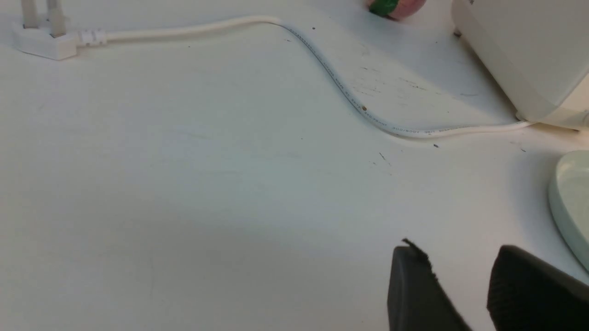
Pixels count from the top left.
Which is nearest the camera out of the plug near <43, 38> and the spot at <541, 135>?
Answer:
The plug near <43, 38>.
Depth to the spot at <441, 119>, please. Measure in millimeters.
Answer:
360 mm.
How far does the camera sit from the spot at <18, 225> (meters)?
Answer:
0.177 m.
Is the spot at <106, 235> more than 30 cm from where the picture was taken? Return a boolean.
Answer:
False
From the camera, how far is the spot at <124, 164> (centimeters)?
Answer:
22.1 cm.
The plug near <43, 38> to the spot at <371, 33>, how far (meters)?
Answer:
0.300 m.
